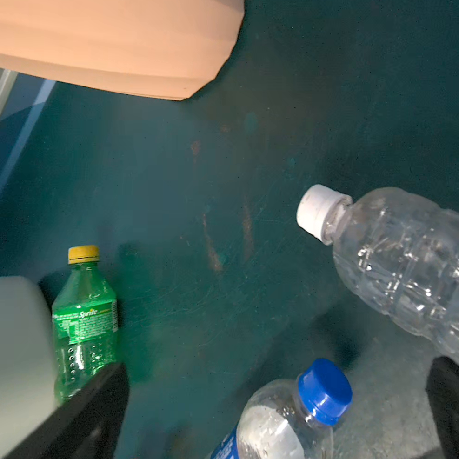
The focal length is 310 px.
(1) Toward the white cap at column 321, row 198 in the image: is the green bottle moved up or down?
Solution: up
(2) To get to the yellow cap at column 79, row 252, must the white cap at column 321, row 198 move right or left in the picture?
Solution: left
(3) Which is true of the white cap at column 321, row 198 compared with the yellow cap at column 79, row 252: it is farther from the camera, or it is closer to the camera?
Solution: closer
(4) Which way, closer to the camera or farther from it, must the white cap at column 321, row 198 be carried to arrive at the green bottle?
Solution: farther
(5) To bring the green bottle to the white cap at column 321, row 198, should the robot move it toward the left or the right side of the image?
Solution: right
